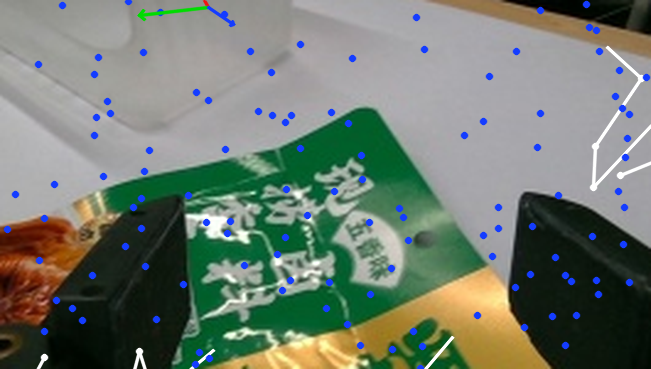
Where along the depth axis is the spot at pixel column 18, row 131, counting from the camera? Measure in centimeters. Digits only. 29.9
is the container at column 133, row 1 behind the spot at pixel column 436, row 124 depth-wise no
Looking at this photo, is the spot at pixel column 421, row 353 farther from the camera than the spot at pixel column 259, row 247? no
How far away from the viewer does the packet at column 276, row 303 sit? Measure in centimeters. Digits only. 19.2
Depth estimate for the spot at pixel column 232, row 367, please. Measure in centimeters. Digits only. 17.3
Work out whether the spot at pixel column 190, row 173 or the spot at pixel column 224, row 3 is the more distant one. spot at pixel column 224, row 3
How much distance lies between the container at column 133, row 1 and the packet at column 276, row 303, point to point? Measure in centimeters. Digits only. 15.3
